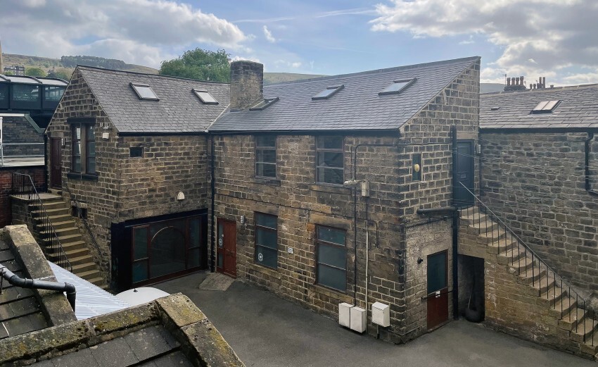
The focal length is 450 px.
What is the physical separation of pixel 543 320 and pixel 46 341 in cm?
1183

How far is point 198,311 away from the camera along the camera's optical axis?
3803 millimetres

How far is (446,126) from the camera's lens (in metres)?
13.2

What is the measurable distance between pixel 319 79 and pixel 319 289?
28.7 feet

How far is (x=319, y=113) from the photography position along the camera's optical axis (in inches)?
571

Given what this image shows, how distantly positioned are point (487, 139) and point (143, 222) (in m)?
12.1

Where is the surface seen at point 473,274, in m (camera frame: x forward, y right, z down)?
(14.05, 5.46, 2.85)

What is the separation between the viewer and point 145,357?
11.0 feet

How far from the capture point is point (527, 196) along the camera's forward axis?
14000mm

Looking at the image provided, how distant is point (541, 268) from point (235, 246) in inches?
397

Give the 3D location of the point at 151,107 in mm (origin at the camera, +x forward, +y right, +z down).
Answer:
(16719, -5504, -2837)

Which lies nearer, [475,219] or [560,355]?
[560,355]

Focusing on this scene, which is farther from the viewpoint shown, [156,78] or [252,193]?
[156,78]

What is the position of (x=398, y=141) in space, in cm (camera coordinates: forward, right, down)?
(1159, 258, -109)

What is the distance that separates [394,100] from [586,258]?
23.2 feet

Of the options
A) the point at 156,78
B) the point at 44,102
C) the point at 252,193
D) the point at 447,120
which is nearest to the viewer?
the point at 447,120

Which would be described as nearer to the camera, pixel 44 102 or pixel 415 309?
pixel 415 309

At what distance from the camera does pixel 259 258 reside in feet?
51.7

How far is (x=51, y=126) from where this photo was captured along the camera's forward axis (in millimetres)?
18031

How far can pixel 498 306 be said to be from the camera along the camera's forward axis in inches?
490

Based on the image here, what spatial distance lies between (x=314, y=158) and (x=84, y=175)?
28.5 ft

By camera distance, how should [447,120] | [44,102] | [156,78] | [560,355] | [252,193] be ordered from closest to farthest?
[560,355], [447,120], [252,193], [156,78], [44,102]

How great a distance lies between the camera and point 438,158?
1295 cm
